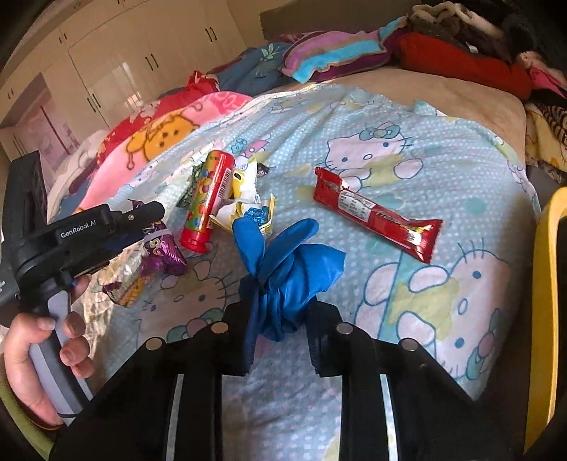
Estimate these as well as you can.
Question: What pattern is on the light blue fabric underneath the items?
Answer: Cartoon cats and small dots

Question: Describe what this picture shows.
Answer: A black gripper reaches over a bed with patterned light blue fabric, where a crumpled blue plastic item lies among colorful wrappers and a red tube, while a hand holds a black and grey device at the left.

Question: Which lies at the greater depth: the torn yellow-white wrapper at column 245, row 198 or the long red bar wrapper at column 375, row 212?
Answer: The torn yellow-white wrapper.

